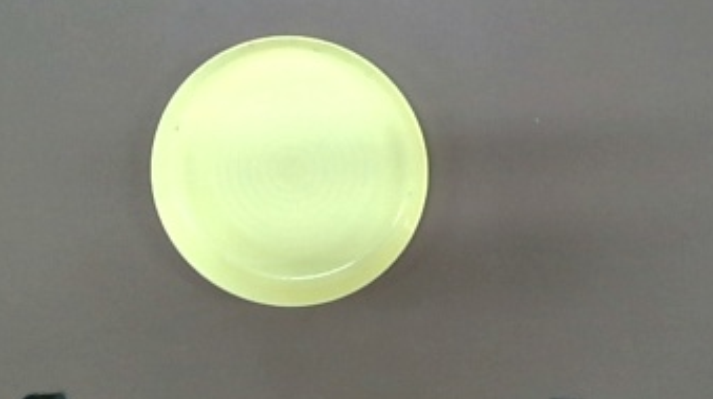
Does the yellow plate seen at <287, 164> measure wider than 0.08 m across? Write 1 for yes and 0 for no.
1

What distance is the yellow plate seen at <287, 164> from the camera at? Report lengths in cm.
Close to 56.0 cm.

